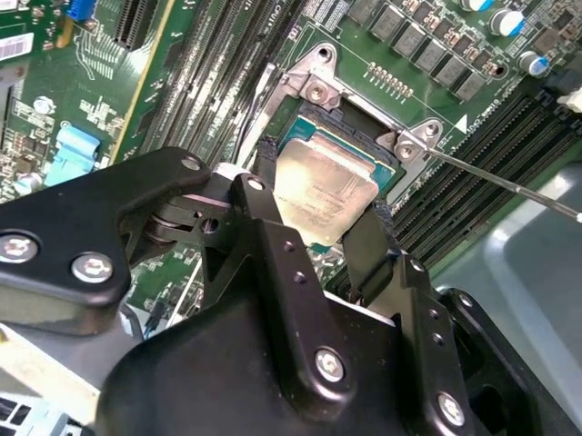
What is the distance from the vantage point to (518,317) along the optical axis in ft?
0.496

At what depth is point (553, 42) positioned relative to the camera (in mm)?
132

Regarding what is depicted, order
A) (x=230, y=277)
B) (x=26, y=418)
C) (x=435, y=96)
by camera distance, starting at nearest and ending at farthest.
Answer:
(x=230, y=277), (x=435, y=96), (x=26, y=418)

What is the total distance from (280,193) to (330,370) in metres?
0.094

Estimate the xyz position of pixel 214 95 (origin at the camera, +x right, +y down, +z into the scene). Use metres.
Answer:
(-0.031, -0.050, 0.150)

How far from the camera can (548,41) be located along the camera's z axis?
132 millimetres

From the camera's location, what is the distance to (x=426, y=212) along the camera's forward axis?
0.176 metres

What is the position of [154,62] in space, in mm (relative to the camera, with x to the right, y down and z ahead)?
(-44, -51, 118)

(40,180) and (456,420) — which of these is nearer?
(456,420)

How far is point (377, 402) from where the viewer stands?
0.224 ft

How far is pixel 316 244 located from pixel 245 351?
0.103m

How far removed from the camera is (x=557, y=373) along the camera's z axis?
0.420ft

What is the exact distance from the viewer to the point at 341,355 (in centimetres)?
6.5

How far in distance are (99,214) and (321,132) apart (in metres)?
0.090

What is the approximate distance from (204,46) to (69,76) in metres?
0.061

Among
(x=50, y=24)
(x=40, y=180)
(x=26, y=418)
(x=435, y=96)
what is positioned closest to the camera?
(x=50, y=24)

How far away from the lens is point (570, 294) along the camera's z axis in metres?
0.138

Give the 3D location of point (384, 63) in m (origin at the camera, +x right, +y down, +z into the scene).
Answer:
(0.037, -0.060, 0.141)

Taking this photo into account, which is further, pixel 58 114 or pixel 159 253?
pixel 58 114

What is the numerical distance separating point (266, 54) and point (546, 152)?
127 mm

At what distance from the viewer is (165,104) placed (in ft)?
0.500

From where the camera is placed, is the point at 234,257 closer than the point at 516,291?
Yes

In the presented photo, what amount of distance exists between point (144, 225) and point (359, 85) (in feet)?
0.328
